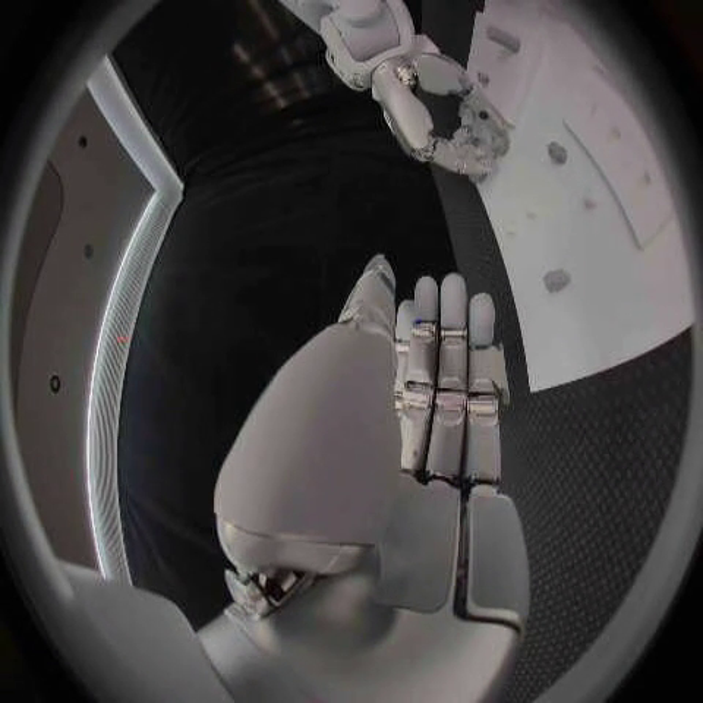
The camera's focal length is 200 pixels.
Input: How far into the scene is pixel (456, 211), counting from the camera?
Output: 32.6 cm.
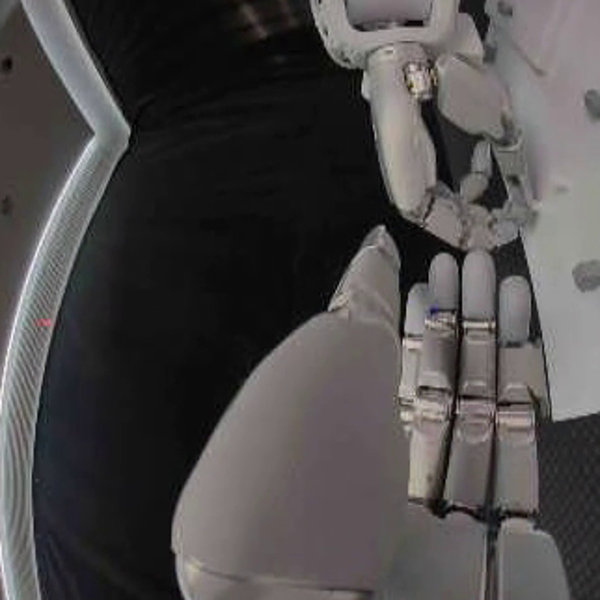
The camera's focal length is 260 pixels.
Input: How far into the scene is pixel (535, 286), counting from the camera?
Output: 16.2 cm.
